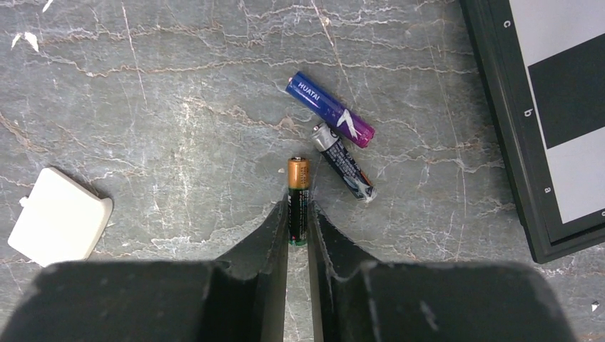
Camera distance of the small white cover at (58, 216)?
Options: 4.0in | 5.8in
5.8in
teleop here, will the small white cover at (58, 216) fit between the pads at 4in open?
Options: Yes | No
Yes
